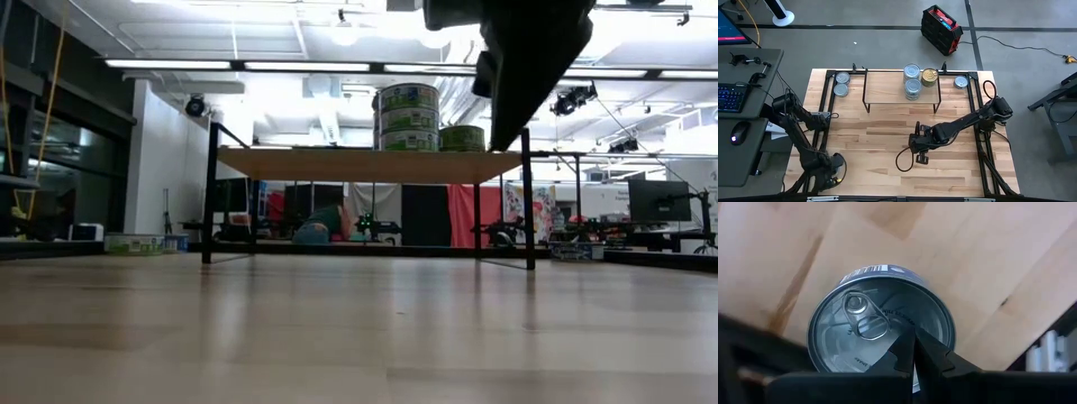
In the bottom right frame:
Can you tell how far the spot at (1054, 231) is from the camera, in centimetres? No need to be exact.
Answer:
11cm
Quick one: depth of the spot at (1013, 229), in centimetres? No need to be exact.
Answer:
11cm
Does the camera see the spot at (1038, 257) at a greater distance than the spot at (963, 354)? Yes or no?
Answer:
no
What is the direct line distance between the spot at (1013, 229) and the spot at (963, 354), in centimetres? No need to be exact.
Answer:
9cm
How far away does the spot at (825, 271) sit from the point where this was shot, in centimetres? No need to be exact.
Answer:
11cm
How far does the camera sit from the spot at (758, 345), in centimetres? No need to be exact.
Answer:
13cm
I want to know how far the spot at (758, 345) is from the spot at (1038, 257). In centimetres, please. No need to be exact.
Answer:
20cm
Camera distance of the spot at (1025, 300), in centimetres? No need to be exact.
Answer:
13cm
